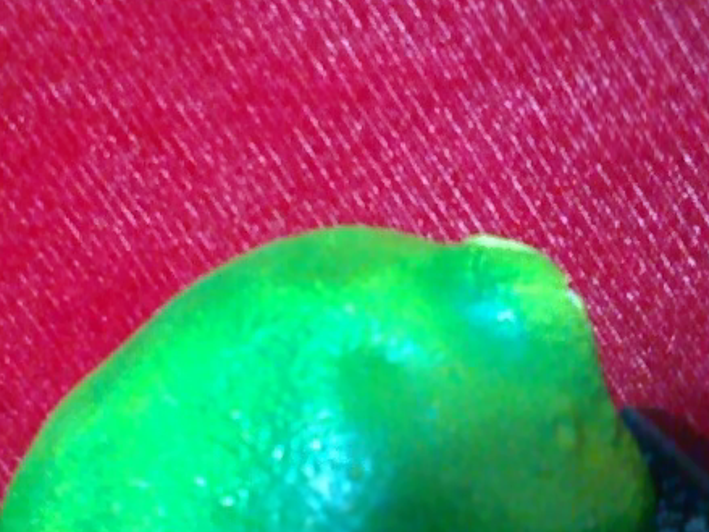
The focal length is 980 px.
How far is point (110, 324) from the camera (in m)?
0.147
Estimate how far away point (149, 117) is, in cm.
13.9
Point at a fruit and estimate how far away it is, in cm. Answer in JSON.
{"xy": [327, 434], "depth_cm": 8.0}
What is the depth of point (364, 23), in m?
0.132
